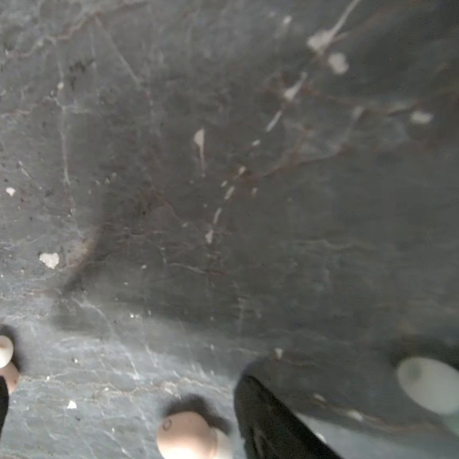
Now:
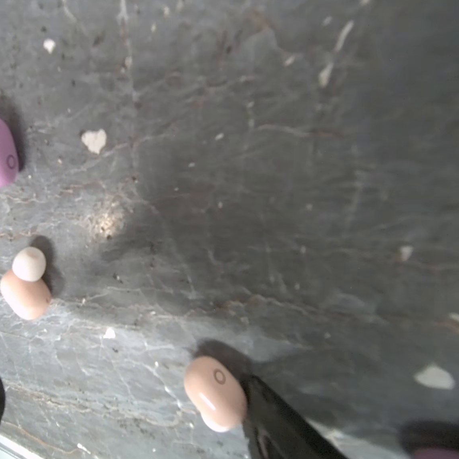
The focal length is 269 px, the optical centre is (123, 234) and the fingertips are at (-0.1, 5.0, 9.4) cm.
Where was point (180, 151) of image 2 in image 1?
[116, 274]
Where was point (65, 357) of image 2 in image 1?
[34, 424]
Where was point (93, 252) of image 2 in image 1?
[54, 341]
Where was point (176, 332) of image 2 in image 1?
[126, 404]
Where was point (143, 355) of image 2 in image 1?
[101, 423]
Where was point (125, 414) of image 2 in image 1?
out of view
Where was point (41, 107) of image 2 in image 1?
[5, 231]
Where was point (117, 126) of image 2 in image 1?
[68, 252]
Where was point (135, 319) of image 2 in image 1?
[92, 394]
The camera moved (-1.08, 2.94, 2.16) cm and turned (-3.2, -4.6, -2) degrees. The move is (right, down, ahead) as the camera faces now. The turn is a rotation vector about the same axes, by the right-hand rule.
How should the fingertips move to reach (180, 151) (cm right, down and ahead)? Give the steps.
Same point in image 1: (116, 274)
Lens distortion: small, but non-square pixels can throw off triangulation
Depth by eye ≈ 7.5 cm
Right of the camera ≈ 1.6 cm
Down from the camera ≈ -2.1 cm
Offset = (right, down, depth) - fingertips = (1.6, -2.1, 7.5) - (-0.1, 5.0, 9.4) = (1.7, -7.1, -1.9) cm
Is that point where the fingertips would close? no
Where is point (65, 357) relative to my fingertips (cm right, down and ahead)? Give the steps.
Same point in image 1: (34, 424)
Lens distortion: small, but non-square pixels can throw off triangulation
Depth by eye ≈ 13.0 cm
Right of the camera ≈ -2.7 cm
Down from the camera ≈ 5.6 cm
Offset = (right, down, depth) - fingertips = (-2.7, 5.6, 13.0) - (-0.1, 5.0, 9.4) = (-2.6, 0.6, 3.6) cm
Is that point where the fingertips would close? no
